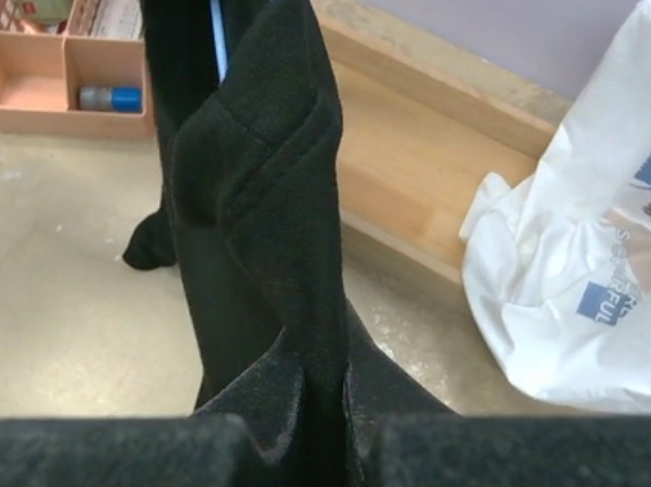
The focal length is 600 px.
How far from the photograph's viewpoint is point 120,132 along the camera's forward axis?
66.5 cm

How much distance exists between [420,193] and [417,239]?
2.28 inches

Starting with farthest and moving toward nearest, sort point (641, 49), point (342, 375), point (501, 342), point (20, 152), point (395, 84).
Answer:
point (395, 84)
point (20, 152)
point (641, 49)
point (501, 342)
point (342, 375)

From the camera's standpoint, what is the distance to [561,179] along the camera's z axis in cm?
64.4

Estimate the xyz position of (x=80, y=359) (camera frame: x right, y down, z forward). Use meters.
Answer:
(-0.230, 0.109, 0.564)

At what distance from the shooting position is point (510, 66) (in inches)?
30.35

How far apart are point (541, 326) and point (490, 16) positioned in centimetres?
40.4

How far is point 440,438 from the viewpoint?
0.109ft

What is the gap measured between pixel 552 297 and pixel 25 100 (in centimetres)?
59.0

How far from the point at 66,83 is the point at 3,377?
1.000 ft

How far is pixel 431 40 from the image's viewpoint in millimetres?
785

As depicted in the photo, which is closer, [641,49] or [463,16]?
[641,49]

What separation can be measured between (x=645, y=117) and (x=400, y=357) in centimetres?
33.2

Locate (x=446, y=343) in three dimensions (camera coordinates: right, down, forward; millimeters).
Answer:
(120, 100, 598)

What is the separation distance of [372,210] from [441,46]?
27.5 cm

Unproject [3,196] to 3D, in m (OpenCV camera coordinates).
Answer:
(-0.340, -0.049, 0.633)

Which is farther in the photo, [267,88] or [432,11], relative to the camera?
[432,11]

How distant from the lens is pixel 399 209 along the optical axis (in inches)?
25.91

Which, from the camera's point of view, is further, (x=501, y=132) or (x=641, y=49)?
(x=501, y=132)

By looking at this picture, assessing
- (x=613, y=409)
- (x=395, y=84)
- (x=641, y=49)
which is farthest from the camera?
(x=395, y=84)

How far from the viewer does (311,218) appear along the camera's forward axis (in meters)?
0.106

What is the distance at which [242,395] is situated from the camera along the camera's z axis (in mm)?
85

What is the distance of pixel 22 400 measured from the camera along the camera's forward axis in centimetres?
54.3
